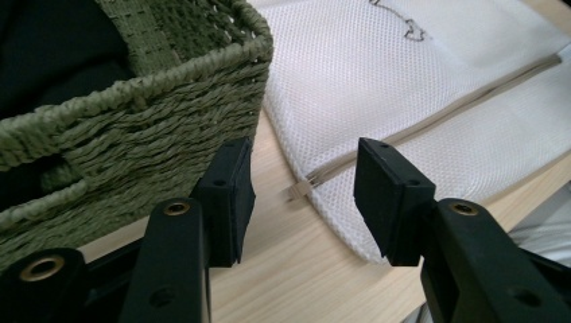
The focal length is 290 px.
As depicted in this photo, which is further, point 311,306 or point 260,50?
point 311,306

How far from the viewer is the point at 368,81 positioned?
0.280m

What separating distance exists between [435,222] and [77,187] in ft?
0.468

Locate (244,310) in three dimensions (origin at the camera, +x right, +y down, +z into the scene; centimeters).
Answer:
(-2.5, 9.2, 18.0)

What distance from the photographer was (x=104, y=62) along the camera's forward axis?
0.649ft

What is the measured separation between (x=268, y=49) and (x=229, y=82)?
0.074 ft

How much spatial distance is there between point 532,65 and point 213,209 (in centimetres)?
41.3

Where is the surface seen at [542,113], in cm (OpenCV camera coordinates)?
(26.5, -5.0, 29.9)

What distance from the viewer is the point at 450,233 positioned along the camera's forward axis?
0.066 meters

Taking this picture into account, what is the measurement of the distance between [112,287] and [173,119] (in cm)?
7.7

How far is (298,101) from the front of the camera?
0.256 meters

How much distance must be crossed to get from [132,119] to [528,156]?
326 millimetres

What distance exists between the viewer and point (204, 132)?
0.483 ft

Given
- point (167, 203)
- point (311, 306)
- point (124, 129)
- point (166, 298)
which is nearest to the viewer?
point (166, 298)

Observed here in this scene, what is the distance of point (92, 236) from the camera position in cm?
17.9

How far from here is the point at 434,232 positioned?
7.6cm

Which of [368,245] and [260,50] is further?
[368,245]

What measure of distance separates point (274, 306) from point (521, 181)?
0.808 feet

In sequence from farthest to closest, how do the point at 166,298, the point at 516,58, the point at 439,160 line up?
the point at 516,58
the point at 439,160
the point at 166,298

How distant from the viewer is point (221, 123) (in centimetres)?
15.1

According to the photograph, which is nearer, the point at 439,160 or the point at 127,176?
the point at 127,176

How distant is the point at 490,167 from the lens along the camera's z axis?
25.9 centimetres

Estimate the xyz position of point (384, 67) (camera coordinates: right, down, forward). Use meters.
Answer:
(0.097, -0.092, 0.286)
